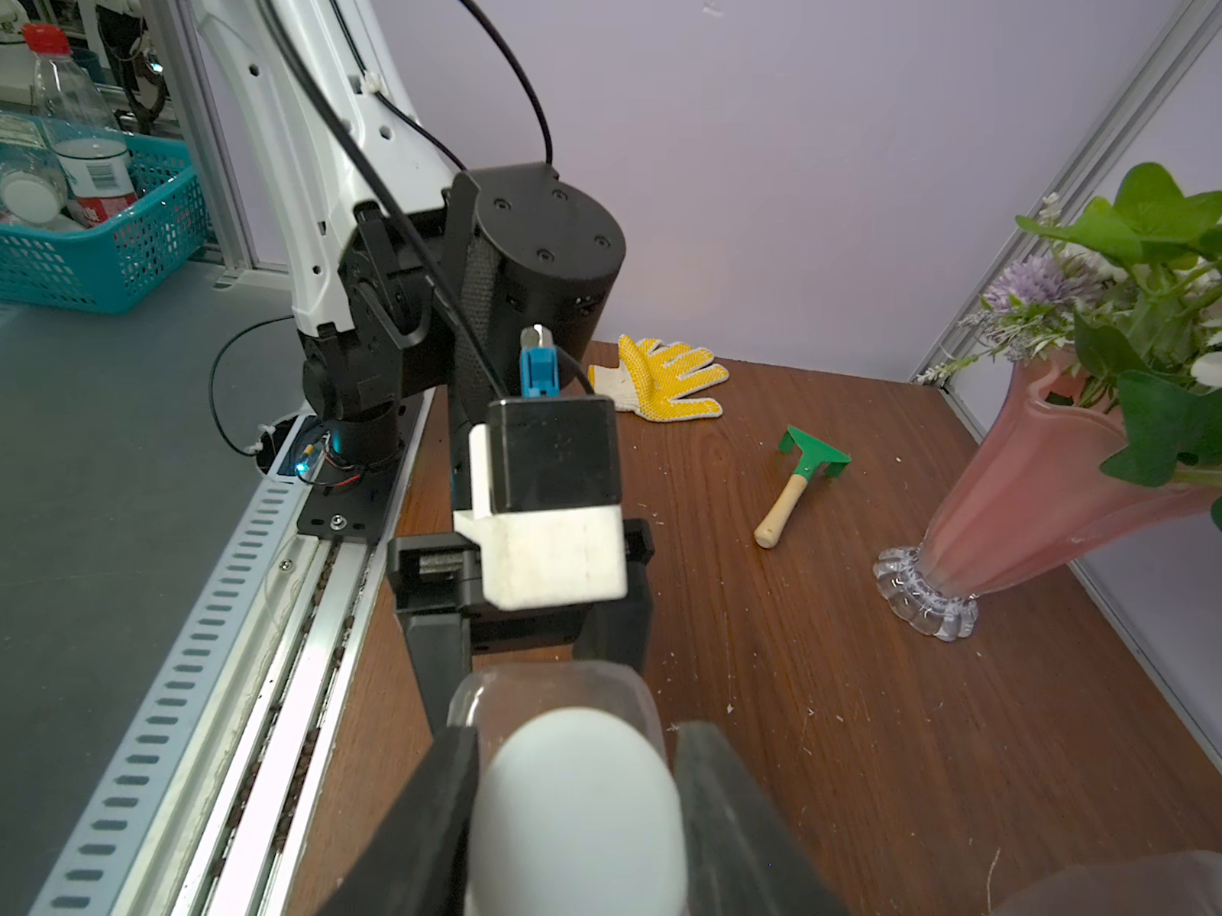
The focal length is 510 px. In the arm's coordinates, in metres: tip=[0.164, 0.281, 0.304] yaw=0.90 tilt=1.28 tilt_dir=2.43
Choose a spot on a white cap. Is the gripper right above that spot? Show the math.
White cap: at (580, 824)
Where the gripper would land: (558, 755)
Error right in the image: about 0.001 m
Error up in the image: about -0.014 m
Image right, in the arm's axes = (cos(yaw), sin(yaw)) = (cos(0.90), sin(0.90)) = (0.622, 0.783)
Image up, in the arm's axes = (-sin(yaw), cos(yaw)) = (-0.783, 0.622)
Move = error right * image right + error up * image up = 0.001 * (0.622, 0.783) + (-0.014) * (-0.783, 0.622) = (0.012, -0.008) m
Goal = tip + move = (0.164, 0.281) + (0.012, -0.008) = (0.176, 0.273) m
Length of the move = sqrt(0.012^2 + (-0.008)^2) = 0.014 m
Lined up (within 0.02 m)? 0.014 < 0.02, so yes
